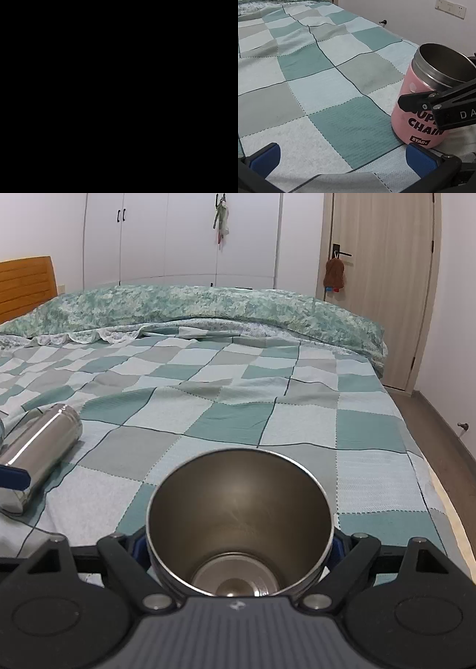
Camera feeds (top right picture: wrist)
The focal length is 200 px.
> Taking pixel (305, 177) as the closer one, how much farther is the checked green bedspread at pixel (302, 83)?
14.6 centimetres.
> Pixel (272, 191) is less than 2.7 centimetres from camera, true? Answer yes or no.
No.
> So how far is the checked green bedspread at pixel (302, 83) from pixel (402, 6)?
151.6 centimetres.
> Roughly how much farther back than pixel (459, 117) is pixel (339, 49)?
29.6 centimetres.
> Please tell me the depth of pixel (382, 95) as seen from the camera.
31.5 centimetres.
